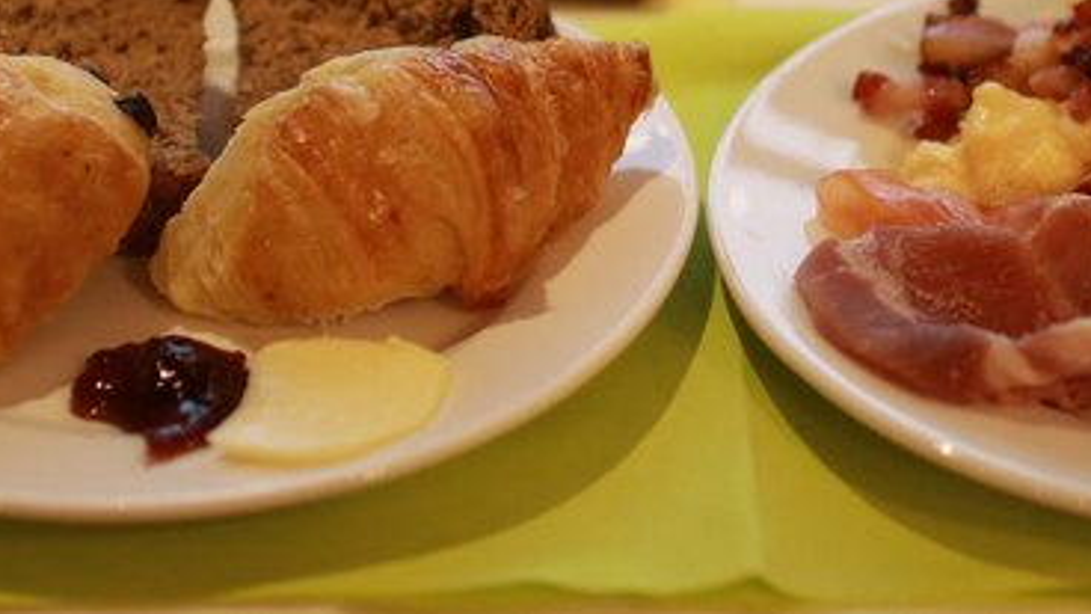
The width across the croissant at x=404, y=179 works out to 5.9cm.
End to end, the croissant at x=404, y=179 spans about 11.6cm.
